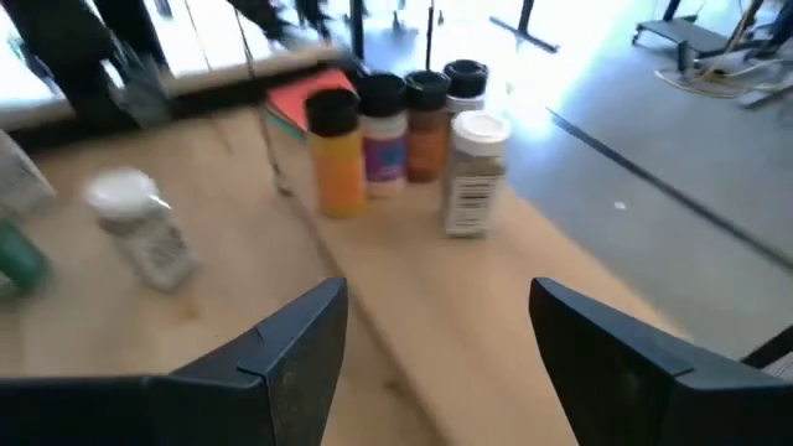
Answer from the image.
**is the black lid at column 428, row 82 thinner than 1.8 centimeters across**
No.

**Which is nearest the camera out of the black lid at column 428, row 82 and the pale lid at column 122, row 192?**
The pale lid.

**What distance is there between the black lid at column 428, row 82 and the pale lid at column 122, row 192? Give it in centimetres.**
26.3 centimeters.

